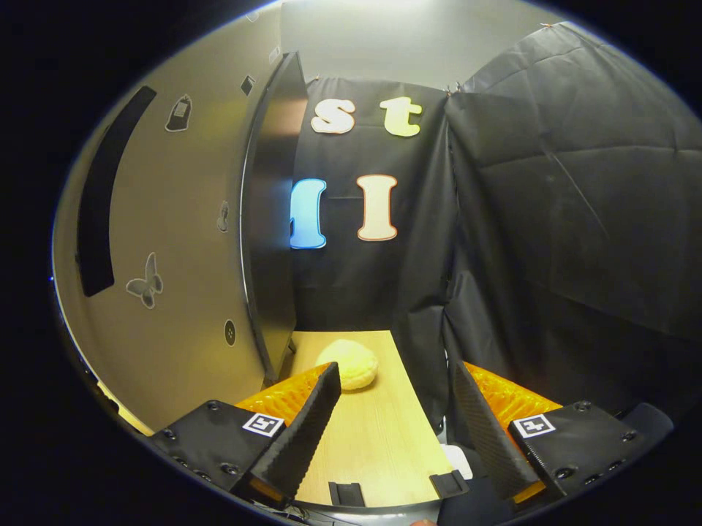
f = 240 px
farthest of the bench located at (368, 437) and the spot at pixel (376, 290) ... The spot at pixel (376, 290)
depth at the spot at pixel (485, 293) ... 73.7 cm
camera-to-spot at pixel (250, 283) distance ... 37.9 cm
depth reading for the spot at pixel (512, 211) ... 51.0 cm
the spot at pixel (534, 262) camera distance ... 45.1 cm
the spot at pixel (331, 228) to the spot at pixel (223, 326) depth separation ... 61.3 cm
